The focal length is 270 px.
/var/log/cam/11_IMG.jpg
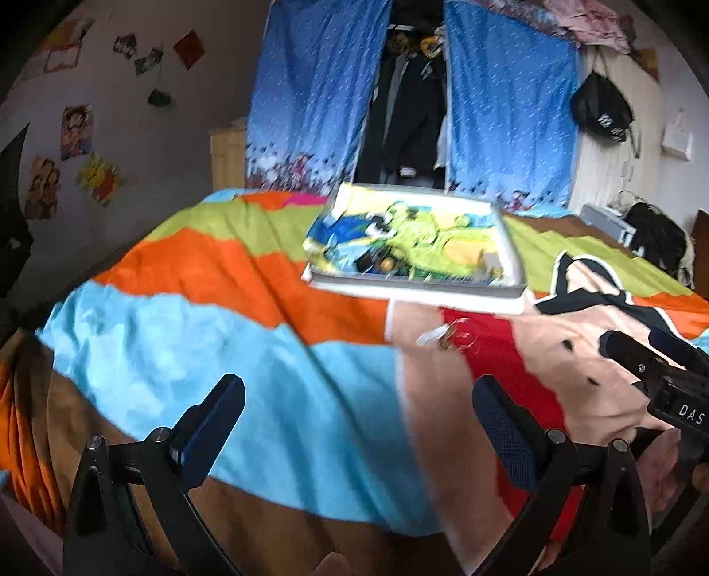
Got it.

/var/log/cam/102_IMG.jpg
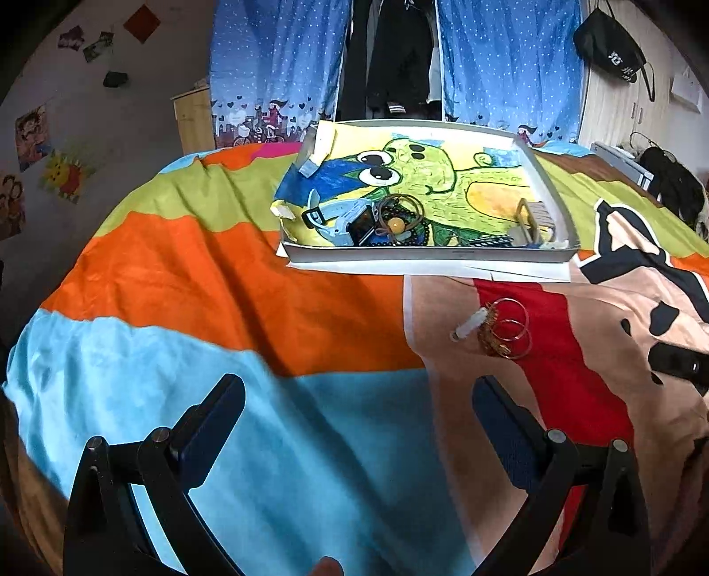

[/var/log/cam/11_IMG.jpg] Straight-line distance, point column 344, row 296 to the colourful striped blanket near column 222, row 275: 19.1 cm.
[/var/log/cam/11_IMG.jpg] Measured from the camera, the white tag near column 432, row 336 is 36.0 cm away.
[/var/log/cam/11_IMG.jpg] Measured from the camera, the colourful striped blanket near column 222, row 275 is 38.1 cm away.
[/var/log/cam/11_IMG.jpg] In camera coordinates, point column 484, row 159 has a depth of 101.1 cm.
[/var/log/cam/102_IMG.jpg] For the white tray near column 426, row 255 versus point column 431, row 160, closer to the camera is the white tray near column 426, row 255.
